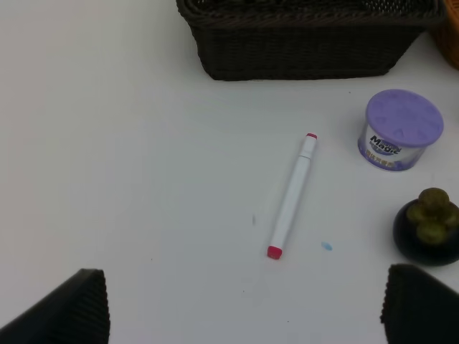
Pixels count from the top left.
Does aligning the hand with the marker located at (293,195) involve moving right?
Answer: Yes.
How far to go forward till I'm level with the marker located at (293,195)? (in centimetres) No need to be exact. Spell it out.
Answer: Thirty-nine centimetres.
